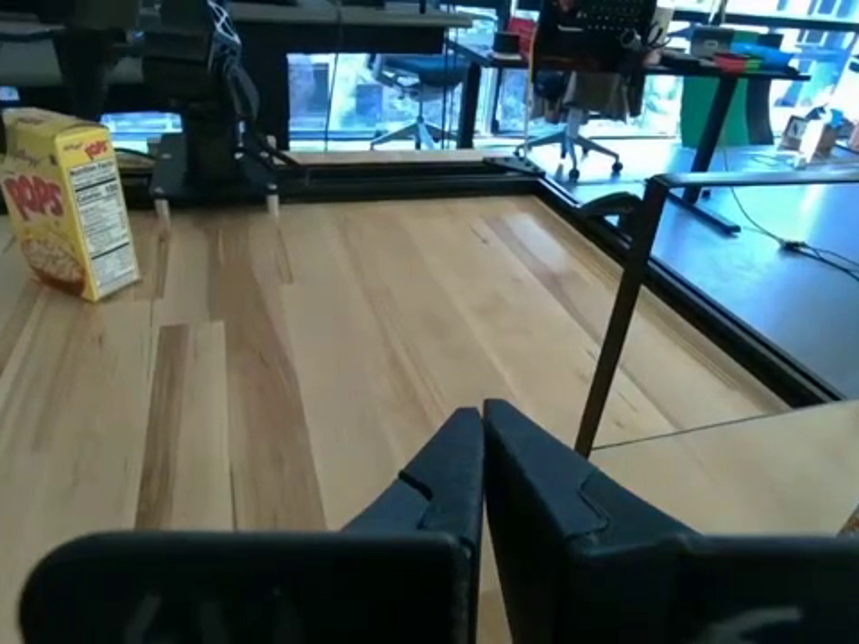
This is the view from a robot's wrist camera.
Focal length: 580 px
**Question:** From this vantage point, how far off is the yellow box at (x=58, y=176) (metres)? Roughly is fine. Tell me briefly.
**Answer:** Seen from the camera, the yellow box at (x=58, y=176) lies at a depth of 0.38 m.

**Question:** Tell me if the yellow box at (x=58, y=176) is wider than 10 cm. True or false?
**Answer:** False

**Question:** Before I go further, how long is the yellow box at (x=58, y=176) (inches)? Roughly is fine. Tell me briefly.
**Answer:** Physically, the yellow box at (x=58, y=176) is about 5 in in length.

